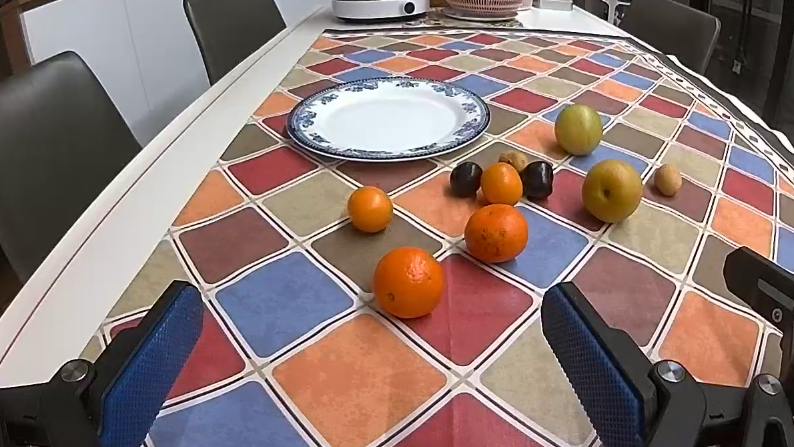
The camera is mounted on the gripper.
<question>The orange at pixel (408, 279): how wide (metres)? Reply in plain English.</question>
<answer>The span of the orange at pixel (408, 279) from edge to edge is 0.040 metres.</answer>
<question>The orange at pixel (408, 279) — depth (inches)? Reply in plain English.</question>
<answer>In camera coordinates, the orange at pixel (408, 279) has a depth of 8.3 inches.</answer>
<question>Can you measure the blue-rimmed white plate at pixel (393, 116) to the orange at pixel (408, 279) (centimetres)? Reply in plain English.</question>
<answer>The distance from the blue-rimmed white plate at pixel (393, 116) to the orange at pixel (408, 279) is 27.3 centimetres.</answer>
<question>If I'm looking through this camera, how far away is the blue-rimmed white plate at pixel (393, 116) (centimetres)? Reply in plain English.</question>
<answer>Looking through the camera, the blue-rimmed white plate at pixel (393, 116) is about 45.7 centimetres away.</answer>
